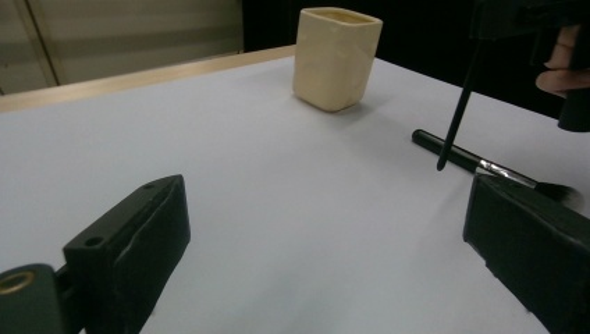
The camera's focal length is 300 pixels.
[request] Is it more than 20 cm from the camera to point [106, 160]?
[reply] Yes
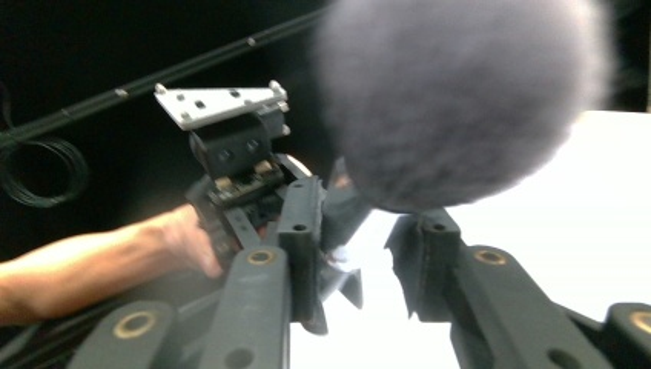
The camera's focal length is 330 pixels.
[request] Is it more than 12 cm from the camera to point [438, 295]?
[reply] No
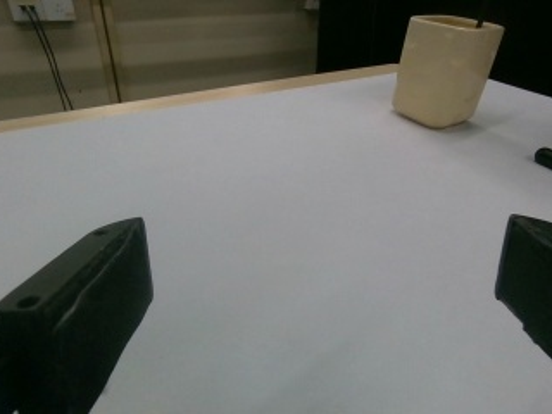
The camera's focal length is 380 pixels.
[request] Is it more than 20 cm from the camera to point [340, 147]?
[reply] Yes
